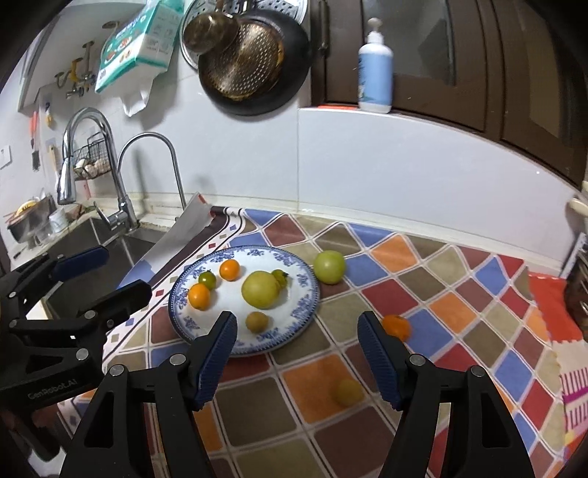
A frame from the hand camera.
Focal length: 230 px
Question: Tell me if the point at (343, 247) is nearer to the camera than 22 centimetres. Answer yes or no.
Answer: no

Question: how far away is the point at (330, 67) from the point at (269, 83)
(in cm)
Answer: 14.4 centimetres

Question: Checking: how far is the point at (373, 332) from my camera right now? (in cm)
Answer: 9.4 centimetres

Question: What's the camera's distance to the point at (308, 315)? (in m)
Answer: 0.275 metres

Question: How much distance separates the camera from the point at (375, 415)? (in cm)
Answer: 17.5 centimetres

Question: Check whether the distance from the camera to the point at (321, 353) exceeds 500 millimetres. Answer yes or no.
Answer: no

